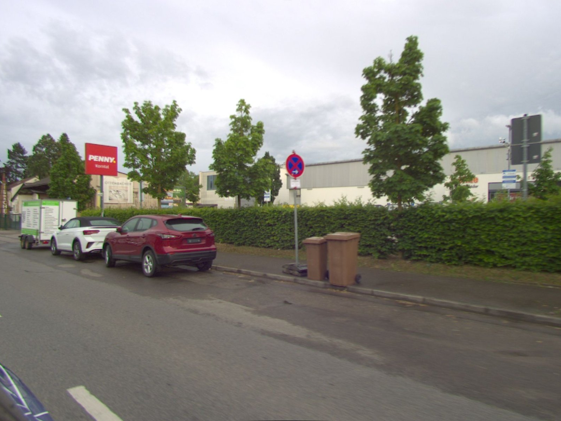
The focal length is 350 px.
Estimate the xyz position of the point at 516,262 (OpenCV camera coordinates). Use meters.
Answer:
(5.28, 1.14, 7.69)

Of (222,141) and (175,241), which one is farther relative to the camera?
(222,141)

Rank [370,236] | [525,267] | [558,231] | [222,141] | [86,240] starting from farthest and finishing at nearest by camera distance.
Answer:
[222,141] → [86,240] → [370,236] → [525,267] → [558,231]

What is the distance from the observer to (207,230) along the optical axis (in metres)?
9.58

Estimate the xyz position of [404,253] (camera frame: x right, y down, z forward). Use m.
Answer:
(3.44, 1.15, 9.65)

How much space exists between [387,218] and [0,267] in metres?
11.6

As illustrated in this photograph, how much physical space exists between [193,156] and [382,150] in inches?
511

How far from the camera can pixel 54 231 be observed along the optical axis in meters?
14.2

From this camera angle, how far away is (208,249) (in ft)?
30.9

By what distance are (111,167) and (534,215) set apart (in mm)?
24509

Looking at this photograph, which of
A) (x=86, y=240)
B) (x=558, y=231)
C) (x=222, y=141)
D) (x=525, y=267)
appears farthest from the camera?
(x=222, y=141)

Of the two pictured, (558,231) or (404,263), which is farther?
(404,263)

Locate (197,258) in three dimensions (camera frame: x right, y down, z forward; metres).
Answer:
(-2.17, 1.22, 9.19)

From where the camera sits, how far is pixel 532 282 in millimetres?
6928

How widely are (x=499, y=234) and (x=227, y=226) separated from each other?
389 inches

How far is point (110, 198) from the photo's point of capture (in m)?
44.0

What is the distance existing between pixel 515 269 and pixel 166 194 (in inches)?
662

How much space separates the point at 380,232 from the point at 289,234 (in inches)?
135

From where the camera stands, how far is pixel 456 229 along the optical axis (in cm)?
847

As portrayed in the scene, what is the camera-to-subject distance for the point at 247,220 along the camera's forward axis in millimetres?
13595

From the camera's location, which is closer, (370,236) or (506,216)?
(506,216)

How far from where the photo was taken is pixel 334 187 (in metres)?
52.7

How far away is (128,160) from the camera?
18.5m
